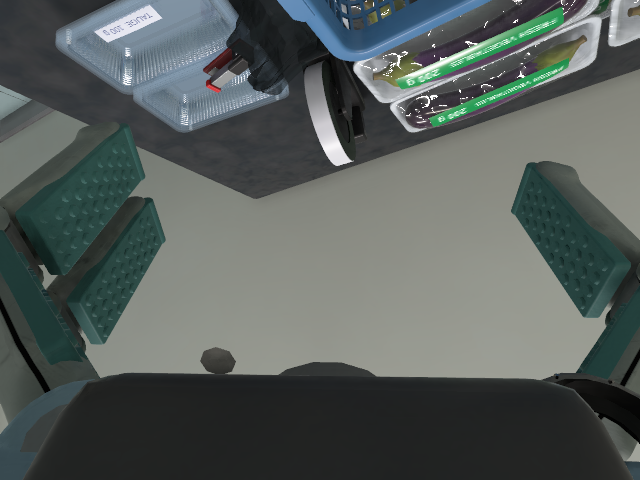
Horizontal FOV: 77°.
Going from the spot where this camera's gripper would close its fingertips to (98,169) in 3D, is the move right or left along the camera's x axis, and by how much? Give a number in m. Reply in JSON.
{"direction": "left", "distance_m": 0.062}

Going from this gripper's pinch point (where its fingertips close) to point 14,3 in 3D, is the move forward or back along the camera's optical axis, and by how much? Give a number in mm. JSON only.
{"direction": "forward", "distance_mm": 272}

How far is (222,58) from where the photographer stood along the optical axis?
44.9cm

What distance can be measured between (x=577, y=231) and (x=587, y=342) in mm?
701

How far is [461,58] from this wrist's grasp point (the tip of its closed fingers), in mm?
382

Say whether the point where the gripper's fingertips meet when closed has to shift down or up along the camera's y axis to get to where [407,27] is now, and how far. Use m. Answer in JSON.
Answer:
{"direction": "up", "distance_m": 0.171}

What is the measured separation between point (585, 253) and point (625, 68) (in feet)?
2.535

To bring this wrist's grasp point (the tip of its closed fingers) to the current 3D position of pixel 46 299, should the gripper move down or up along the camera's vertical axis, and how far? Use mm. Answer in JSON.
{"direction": "down", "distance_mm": 28}

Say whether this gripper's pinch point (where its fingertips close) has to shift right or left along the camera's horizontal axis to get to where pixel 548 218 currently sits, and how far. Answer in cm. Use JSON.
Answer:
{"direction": "right", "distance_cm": 6.0}

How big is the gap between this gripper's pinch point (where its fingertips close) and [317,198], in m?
0.820

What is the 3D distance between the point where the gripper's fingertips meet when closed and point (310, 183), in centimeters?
84.1

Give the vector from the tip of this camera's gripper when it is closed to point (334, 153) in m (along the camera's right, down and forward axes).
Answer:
(0.014, -0.087, 0.353)

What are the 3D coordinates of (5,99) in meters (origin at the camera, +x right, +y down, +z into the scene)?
(-1.255, -0.561, 1.596)

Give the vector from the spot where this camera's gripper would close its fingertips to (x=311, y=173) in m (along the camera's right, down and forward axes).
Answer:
(-0.023, -0.130, 0.755)

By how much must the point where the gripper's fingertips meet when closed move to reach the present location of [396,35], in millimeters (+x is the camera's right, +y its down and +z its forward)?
(65, -167, 229)

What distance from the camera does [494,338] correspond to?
2.384ft

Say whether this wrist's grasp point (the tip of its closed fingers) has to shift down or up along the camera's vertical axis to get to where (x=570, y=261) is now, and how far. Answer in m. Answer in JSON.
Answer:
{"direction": "down", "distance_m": 0.023}

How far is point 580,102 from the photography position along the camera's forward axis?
28.79 inches

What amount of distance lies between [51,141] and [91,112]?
1.181 m

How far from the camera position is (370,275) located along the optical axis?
2.803 feet
